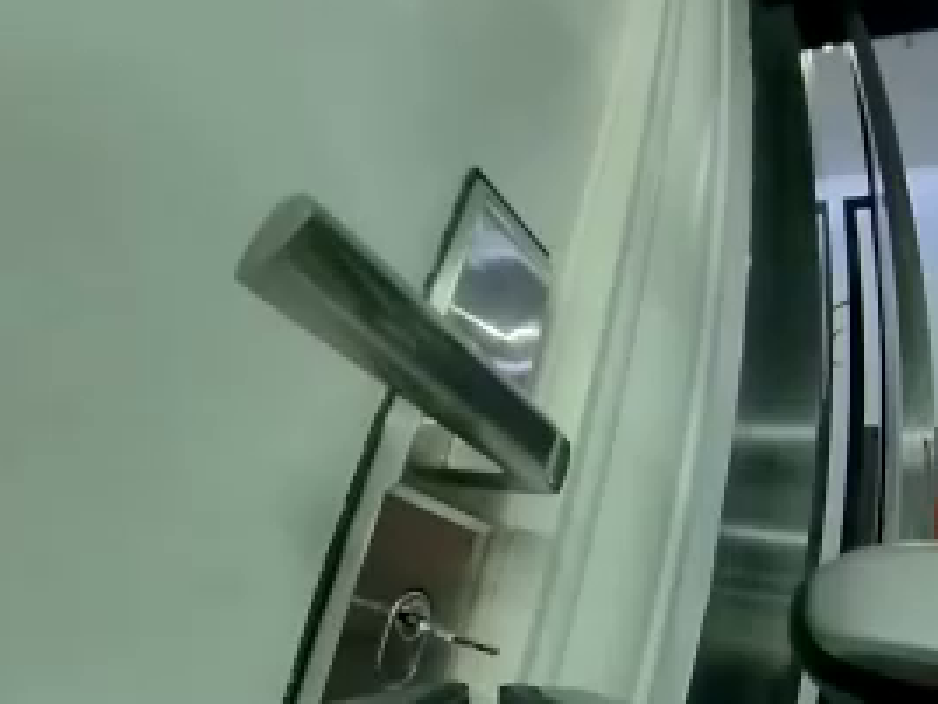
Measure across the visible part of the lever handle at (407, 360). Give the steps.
Physical span ≈ 2.3 cm
Opposite edges: (386, 385), (443, 319)
Apparent span = sqrt((443 - 386)^2 + (385 - 319)^2) = 87 px
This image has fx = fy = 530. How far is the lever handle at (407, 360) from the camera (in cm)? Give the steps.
Distance from the camera = focal length * physical span / apparent span = 530 * 2.3 / 87 = 14.0 cm
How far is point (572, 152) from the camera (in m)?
0.31
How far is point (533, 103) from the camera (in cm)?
27.7
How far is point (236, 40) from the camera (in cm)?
14.4
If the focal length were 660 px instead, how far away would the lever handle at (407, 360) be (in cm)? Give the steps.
Distance from the camera = focal length * physical span / apparent span = 660 * 2.3 / 87 = 17.4 cm
